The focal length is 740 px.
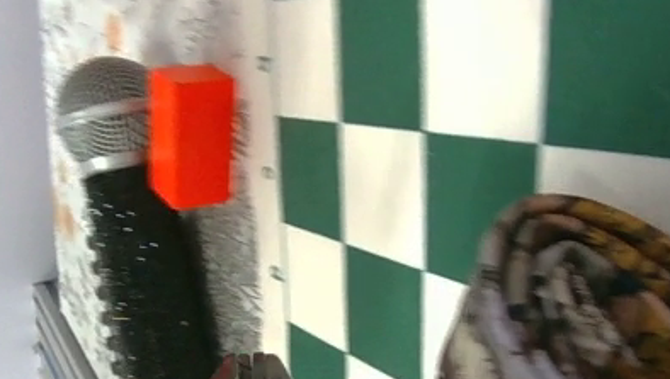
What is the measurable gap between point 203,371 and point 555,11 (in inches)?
8.71

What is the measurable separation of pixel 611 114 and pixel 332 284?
0.372 feet

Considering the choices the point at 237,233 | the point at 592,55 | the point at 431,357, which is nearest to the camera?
the point at 592,55

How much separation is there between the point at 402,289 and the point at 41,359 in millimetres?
609

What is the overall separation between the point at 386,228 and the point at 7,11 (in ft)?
1.57

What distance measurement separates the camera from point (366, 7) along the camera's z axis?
0.679 ft

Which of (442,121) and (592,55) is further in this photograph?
(442,121)

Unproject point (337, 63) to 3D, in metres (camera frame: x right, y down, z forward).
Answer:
(0.000, -0.036, 0.221)

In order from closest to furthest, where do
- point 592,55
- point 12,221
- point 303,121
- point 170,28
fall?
point 592,55 < point 303,121 < point 170,28 < point 12,221

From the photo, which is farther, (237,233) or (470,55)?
(237,233)

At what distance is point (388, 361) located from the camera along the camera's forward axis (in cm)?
21.9

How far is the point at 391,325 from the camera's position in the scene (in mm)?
215

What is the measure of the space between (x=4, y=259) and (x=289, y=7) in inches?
20.53

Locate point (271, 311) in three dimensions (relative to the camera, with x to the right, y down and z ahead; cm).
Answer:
(-2.5, 4.7, 27.7)

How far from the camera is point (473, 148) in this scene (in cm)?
18.1

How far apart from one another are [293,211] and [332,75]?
52 millimetres

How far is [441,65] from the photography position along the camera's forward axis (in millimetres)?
186

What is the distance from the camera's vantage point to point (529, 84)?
0.17 metres

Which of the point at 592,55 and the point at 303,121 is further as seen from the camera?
the point at 303,121

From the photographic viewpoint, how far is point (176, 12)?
311mm

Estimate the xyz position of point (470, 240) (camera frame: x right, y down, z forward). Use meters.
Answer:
(0.033, 0.013, 0.185)

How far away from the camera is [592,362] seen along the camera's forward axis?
123 mm

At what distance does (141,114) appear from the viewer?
29.8 cm
